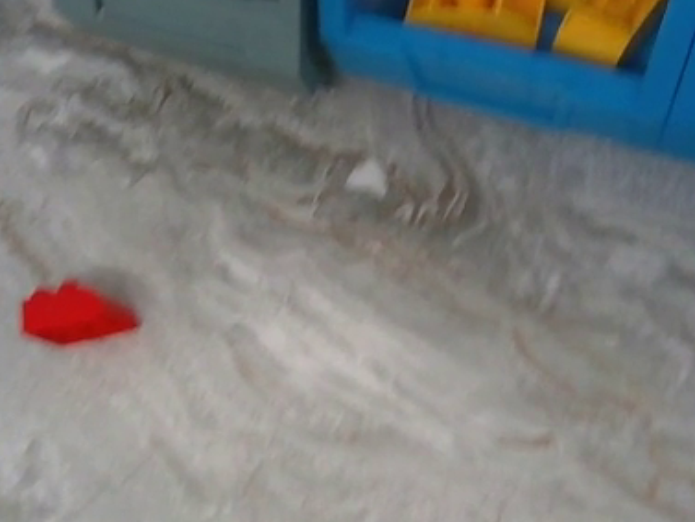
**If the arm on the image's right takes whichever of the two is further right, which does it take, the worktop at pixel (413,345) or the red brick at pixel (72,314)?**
the worktop

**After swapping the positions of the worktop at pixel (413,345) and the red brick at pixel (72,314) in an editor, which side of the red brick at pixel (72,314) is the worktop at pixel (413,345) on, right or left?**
left

